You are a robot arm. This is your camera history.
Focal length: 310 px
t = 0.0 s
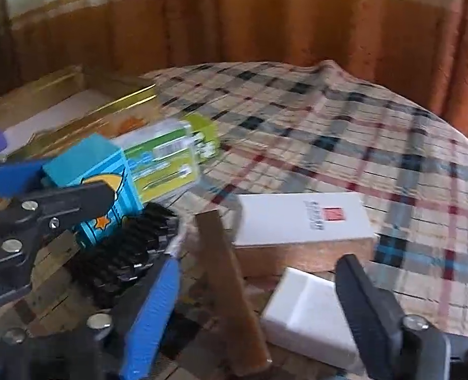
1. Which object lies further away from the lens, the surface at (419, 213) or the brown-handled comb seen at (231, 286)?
the surface at (419, 213)
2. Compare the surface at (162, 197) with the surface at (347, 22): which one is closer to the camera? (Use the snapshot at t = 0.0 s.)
the surface at (162, 197)
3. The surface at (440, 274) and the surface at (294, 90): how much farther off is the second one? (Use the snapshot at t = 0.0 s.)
8.9 inches
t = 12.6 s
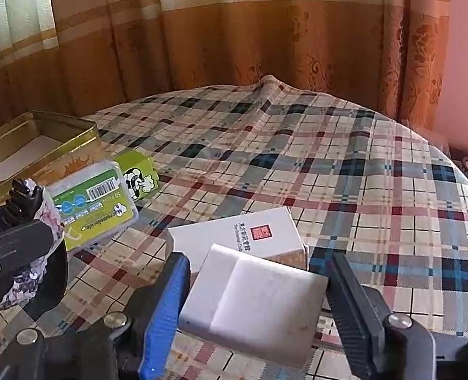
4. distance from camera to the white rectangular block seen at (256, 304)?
4.1 inches
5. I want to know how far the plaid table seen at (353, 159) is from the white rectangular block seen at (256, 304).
7.8 inches
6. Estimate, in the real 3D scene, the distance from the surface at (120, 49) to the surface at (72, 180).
27.0 inches
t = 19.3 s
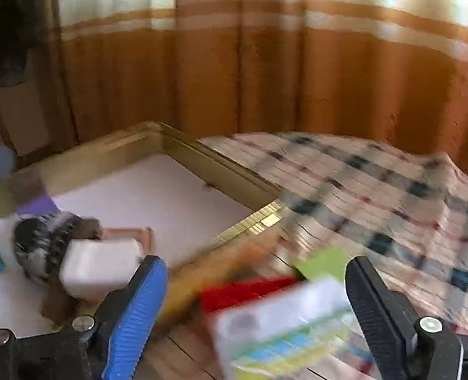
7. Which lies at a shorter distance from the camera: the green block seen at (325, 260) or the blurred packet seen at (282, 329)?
the blurred packet
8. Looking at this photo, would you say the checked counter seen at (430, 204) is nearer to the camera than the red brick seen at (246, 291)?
nope
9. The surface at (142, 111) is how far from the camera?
41.6 inches
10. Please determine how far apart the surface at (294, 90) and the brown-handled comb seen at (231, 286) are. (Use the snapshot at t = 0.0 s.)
11.8 inches
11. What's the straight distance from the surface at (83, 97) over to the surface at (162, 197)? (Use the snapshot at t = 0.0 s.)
9.9 inches
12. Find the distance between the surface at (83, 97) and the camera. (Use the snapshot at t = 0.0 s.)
14.9 inches
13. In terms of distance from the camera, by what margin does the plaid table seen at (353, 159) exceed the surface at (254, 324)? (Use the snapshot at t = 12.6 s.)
6.4 inches
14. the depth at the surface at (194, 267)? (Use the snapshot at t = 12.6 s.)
6.4 inches
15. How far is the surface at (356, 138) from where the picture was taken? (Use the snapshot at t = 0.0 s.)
11.1 inches
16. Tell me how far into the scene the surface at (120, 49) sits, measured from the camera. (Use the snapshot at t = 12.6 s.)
29.5 inches
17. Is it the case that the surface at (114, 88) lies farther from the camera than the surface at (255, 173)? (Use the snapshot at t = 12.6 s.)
yep
